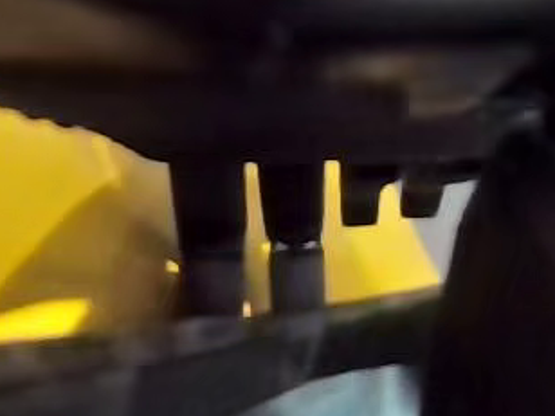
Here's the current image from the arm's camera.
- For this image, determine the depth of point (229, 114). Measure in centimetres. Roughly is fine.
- Roughly 6 centimetres.
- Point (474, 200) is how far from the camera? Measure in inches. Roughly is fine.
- Roughly 2 inches.
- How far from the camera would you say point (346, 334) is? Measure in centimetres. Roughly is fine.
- Roughly 10 centimetres.
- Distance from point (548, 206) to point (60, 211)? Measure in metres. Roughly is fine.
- Roughly 0.10 metres.
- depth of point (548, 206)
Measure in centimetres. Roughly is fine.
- Roughly 5 centimetres.
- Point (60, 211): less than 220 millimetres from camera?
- Yes.
